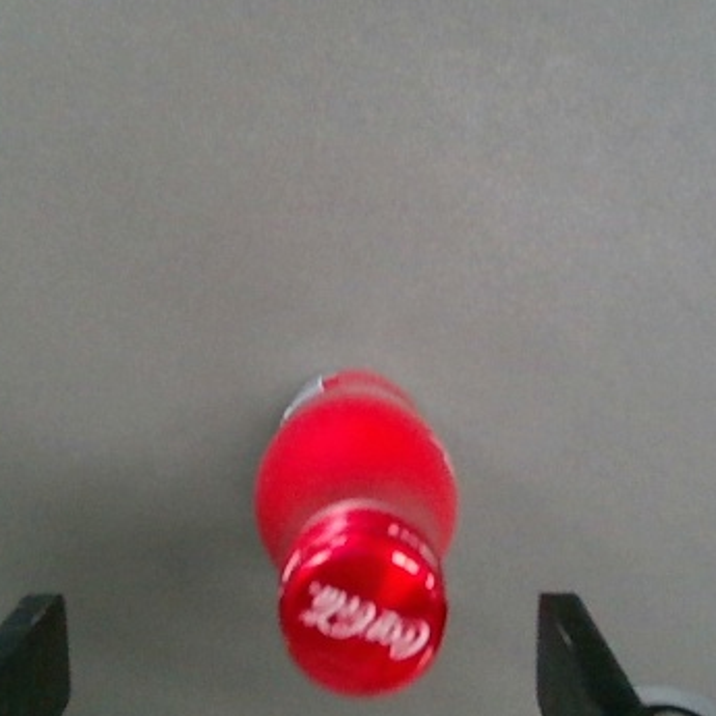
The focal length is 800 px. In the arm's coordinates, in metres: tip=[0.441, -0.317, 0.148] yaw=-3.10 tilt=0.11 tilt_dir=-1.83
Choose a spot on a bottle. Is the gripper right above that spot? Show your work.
Bottle: pixel (355, 482)
Going straight down, the gripper lands at: (307, 465)
Gap right in the picture ≈ 0.012 m
Gap up in the picture ≈ 0.027 m, after correcting for the viewing angle (in raw pixels, the point is below the landing spot)
Picture right, in the arm's axes = (cos(yaw), sin(yaw)) = (cos(-3.10), sin(-3.10)) = (-0.999, -0.042)
Picture up, in the arm's axes = (-sin(yaw), cos(yaw)) = (0.042, -0.999)
Move = gap right · picture right + gap up · picture up = 0.012 · (-0.999, -0.042) + 0.027 · (0.042, -0.999) = (-0.011, -0.027) m
Goal = tip + move = (0.441, -0.317) + (-0.011, -0.027) = (0.430, -0.344) m
Distance to move = √((-0.011)² + (-0.027)²) = 0.029 m
Lined up (within 0.02 m)? 0.029 ≥ 0.02, so no
